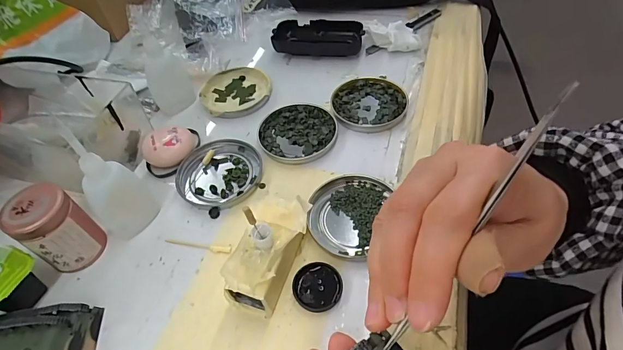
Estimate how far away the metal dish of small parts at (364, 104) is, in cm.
39.7
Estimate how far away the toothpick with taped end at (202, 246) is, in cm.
30.8
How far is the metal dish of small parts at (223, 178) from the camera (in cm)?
35.3
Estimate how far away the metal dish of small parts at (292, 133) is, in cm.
37.9
